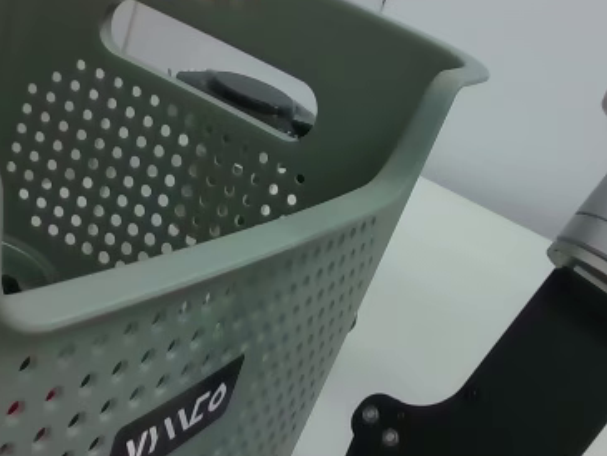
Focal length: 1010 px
For this image, is the camera closer to the spot at (135, 17) or not, when compared with the spot at (589, 263)? Answer yes or no.
Answer:
No
depth from camera for the spot at (484, 24)
No need to be exact.
Answer:
94 centimetres
Judge whether the spot at (571, 29) lies more than 47 centimetres away from the camera. Answer yes or no.
Answer:
Yes
What's the range from the camera to the spot at (444, 232)? No need to be exact.
Answer:
82 centimetres
Given 70 centimetres, is the spot at (423, 386) nearer the camera than that? Answer yes or no.
Answer:
Yes
